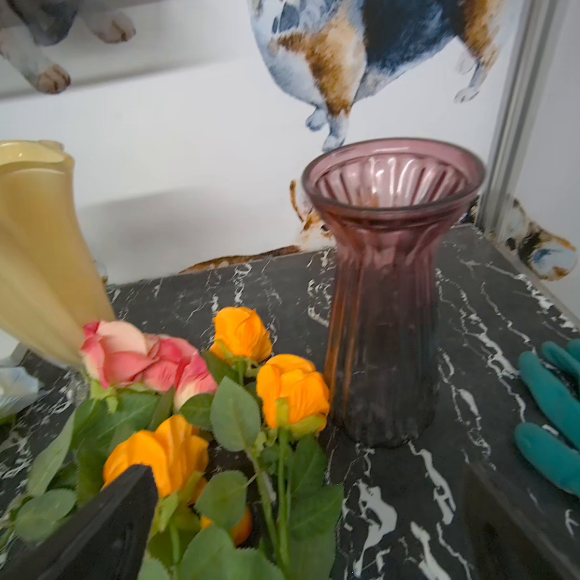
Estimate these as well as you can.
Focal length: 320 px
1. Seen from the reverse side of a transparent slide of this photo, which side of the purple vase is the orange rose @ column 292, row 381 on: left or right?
right
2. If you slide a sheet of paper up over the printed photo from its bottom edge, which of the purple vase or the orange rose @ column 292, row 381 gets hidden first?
the orange rose
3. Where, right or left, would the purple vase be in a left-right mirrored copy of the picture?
left
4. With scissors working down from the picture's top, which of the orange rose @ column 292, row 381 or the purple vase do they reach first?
the purple vase
